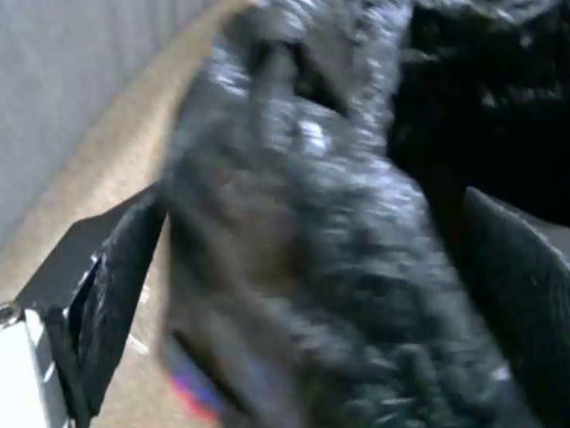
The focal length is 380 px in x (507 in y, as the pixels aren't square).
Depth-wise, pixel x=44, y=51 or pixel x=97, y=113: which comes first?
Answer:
pixel x=44, y=51
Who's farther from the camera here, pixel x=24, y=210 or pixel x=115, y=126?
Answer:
pixel x=115, y=126
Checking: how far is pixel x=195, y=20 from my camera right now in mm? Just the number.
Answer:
519
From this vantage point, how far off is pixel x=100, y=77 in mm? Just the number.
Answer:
400
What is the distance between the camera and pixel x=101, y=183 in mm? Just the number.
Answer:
414
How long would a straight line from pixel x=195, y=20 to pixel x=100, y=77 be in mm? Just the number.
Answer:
166
